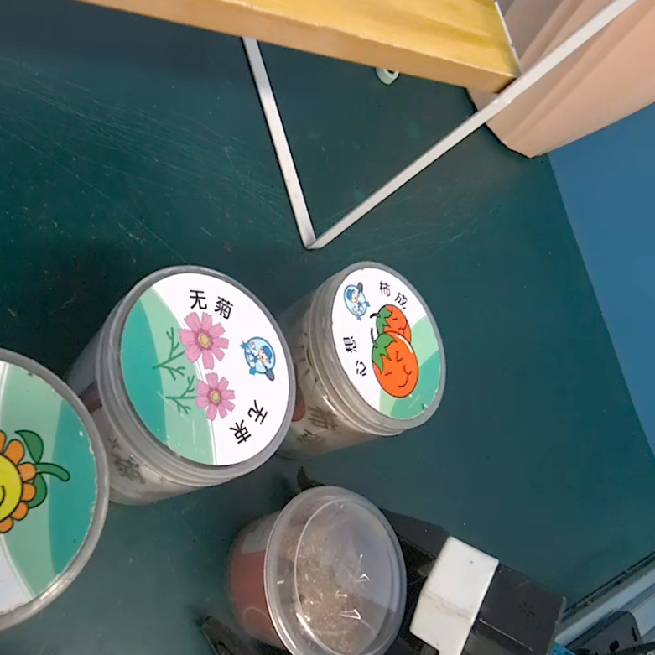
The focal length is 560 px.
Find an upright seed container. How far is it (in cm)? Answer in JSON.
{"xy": [324, 585], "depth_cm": 26.0}
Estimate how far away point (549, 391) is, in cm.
50.2
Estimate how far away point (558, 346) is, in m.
0.529
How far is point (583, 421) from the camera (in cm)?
51.9
